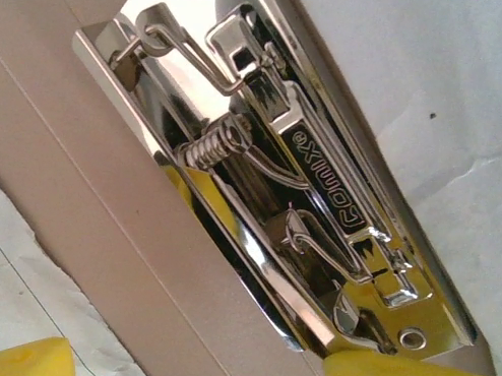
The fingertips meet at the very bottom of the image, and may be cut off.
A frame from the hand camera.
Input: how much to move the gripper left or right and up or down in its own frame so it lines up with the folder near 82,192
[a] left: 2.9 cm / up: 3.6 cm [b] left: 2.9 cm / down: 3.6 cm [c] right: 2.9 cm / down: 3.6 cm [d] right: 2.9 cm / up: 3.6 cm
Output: a
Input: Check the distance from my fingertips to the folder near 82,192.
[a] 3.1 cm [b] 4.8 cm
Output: b
